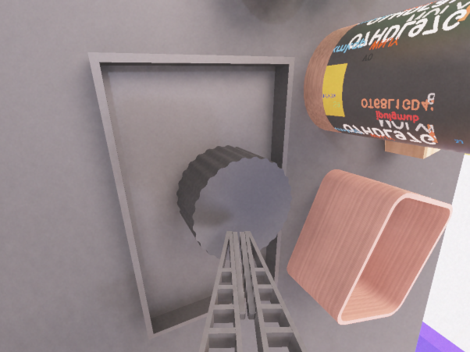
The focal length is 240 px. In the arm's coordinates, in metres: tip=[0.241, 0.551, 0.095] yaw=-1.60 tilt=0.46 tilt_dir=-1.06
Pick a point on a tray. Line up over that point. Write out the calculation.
Tray: pixel (165, 146)
Spot straight below the gripper: (230, 226)
Gap right in the picture ≈ -0.023 m
Gap up in the picture ≈ 0.036 m
Picture right, in the arm's axes = (cos(yaw), sin(yaw)) = (cos(-1.60), sin(-1.60)) = (-0.029, -1.000)
Picture up, in the arm's axes = (-sin(yaw), cos(yaw)) = (1.000, -0.029)
Move = gap right × picture right + gap up × picture up = -0.023 × (-0.029, -1.000) + 0.036 × (1.000, -0.029) = (0.037, 0.022) m
Target = tip + move = (0.241, 0.551) + (0.037, 0.022) = (0.278, 0.573) m
Length of the move = √(0.037² + 0.022²) = 0.043 m
Lined up to begin with (within 0.02 m)? 0.043 ≥ 0.02, so no
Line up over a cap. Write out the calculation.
Cap: pixel (233, 197)
Spot straight below the gripper: (230, 226)
Gap right in the picture ≈ 0.001 m
Gap up in the picture ≈ 0.015 m
Picture right, in the arm's axes = (cos(yaw), sin(yaw)) = (cos(-1.60), sin(-1.60)) = (-0.029, -1.000)
Picture up, in the arm's axes = (-sin(yaw), cos(yaw)) = (1.000, -0.029)
Move = gap right × picture right + gap up × picture up = 0.001 × (-0.029, -1.000) + 0.015 × (1.000, -0.029) = (0.015, -0.001) m
Target = tip + move = (0.241, 0.551) + (0.015, -0.001) = (0.256, 0.550) m
Length of the move = √(0.015² + (-0.001)²) = 0.015 m
Lined up to begin with (within 0.02 m)? 0.015 < 0.02, so yes
